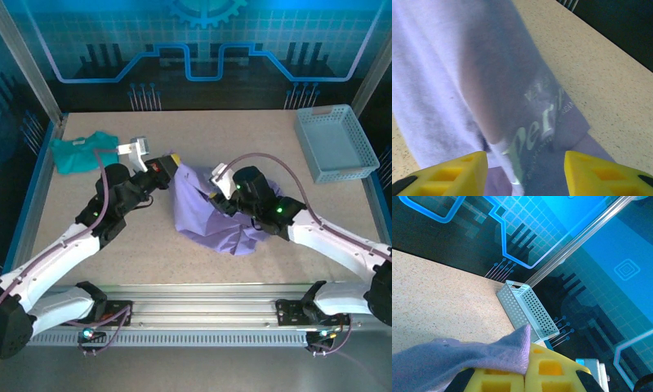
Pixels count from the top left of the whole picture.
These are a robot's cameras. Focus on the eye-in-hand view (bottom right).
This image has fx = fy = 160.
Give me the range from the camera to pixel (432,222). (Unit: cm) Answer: 45.9
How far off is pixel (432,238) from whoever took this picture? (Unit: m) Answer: 0.496
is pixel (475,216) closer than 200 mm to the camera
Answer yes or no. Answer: no
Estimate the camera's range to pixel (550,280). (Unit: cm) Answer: 87.1
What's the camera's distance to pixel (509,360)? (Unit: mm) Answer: 64
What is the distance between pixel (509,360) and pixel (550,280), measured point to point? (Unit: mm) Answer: 828
